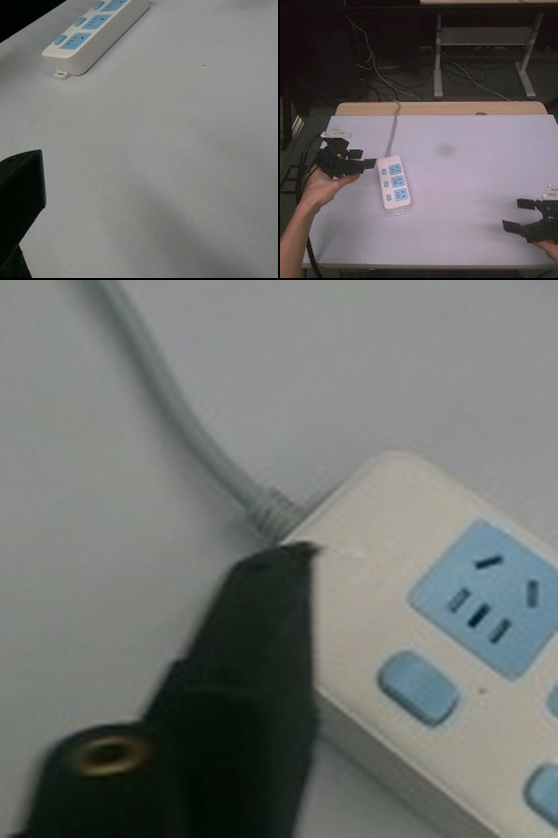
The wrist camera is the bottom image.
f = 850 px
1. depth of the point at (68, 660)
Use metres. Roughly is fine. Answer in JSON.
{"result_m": 0.23}
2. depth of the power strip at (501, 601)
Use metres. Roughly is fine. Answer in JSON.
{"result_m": 0.21}
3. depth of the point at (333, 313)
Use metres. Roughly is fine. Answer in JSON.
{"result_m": 0.29}
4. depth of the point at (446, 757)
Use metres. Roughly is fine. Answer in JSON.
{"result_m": 0.19}
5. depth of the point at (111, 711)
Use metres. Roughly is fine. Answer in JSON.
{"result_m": 0.22}
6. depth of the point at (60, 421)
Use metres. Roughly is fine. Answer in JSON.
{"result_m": 0.27}
